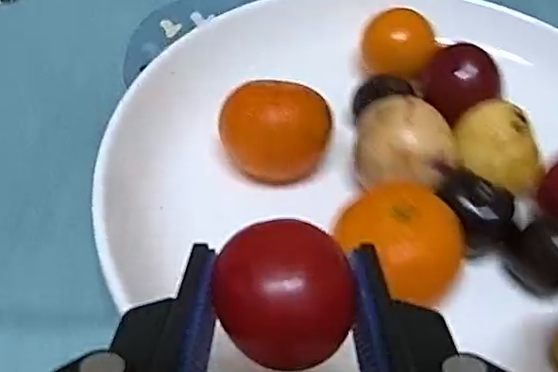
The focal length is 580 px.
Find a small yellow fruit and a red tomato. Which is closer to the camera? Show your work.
Small yellow fruit: pixel (498, 148), depth ≈ 21.3 cm
Red tomato: pixel (282, 280), depth ≈ 10.2 cm
Compare the depths: 10.2 < 21.3
Answer: red tomato
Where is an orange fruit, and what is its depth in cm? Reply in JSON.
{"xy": [409, 226], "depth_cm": 17.3}
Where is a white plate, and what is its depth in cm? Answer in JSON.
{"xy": [167, 187], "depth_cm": 21.9}
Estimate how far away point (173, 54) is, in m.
0.25
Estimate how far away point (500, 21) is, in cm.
29.2
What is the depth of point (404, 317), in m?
0.09
